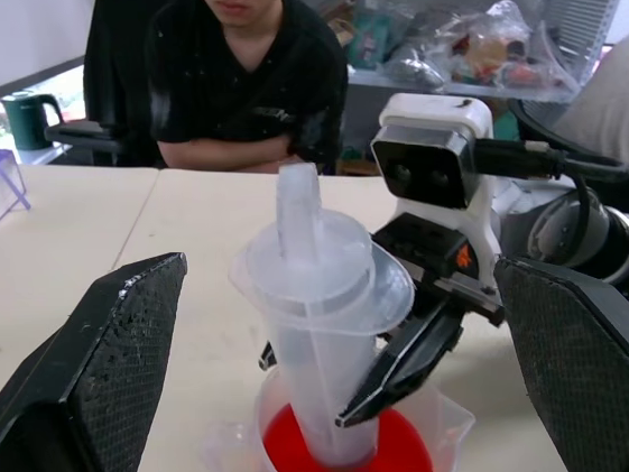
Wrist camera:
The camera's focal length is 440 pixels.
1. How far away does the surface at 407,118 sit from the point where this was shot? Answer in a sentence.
The estimated depth of the surface at 407,118 from the camera is 196 mm.
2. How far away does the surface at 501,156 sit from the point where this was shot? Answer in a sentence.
The estimated depth of the surface at 501,156 from the camera is 183 mm.
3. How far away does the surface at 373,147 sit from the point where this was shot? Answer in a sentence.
The estimated depth of the surface at 373,147 from the camera is 203 mm.
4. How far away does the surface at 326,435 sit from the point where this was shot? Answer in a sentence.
The estimated depth of the surface at 326,435 from the camera is 182 mm.
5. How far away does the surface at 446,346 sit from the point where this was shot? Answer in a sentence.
The estimated depth of the surface at 446,346 from the camera is 191 mm.
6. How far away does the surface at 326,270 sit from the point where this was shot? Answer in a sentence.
The estimated depth of the surface at 326,270 from the camera is 134 mm.
